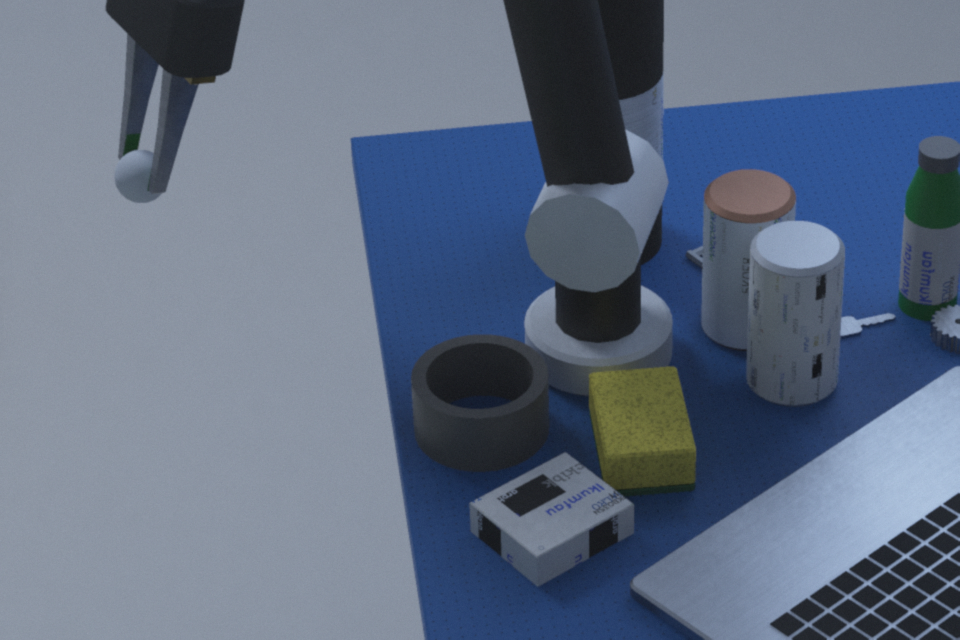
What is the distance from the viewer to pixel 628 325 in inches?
78.56

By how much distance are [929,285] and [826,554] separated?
0.291 m

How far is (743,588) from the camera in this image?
1.814 m

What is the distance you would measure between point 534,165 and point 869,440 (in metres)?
0.441

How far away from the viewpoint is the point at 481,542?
6.157 ft

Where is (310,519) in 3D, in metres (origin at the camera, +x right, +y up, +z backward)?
(-0.197, -0.231, -3.208)

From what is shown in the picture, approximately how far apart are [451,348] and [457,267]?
0.569 feet

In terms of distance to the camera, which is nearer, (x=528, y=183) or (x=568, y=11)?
(x=568, y=11)

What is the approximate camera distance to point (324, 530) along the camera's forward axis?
319.1 centimetres

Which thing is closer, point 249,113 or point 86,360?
point 86,360

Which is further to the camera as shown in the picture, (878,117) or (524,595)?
(878,117)

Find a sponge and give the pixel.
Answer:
[642,431]

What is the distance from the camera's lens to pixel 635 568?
185.1cm

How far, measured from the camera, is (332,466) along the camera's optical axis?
3284mm

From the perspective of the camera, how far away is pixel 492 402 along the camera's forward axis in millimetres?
1999

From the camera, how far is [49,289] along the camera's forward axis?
3.592m

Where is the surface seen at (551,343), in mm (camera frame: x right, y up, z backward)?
(52, -17, -1996)

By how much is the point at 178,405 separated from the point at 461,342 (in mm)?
1456
